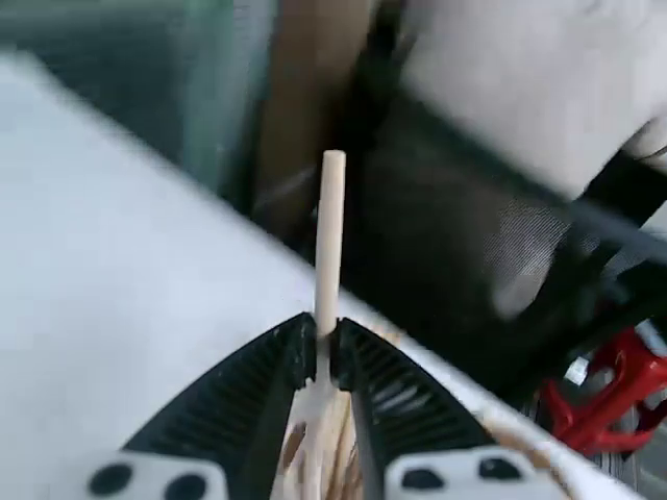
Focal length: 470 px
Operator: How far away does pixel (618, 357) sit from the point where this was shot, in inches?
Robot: It's about 46.0 in away.
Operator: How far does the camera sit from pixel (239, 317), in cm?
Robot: About 47.0 cm from the camera.
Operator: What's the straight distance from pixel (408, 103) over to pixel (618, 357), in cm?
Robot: approx 97.3 cm
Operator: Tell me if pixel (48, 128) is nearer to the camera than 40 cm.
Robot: no
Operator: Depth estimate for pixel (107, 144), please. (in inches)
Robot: It's 23.3 in away.
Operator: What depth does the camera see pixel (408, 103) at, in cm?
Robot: Somewhere near 54.5 cm.
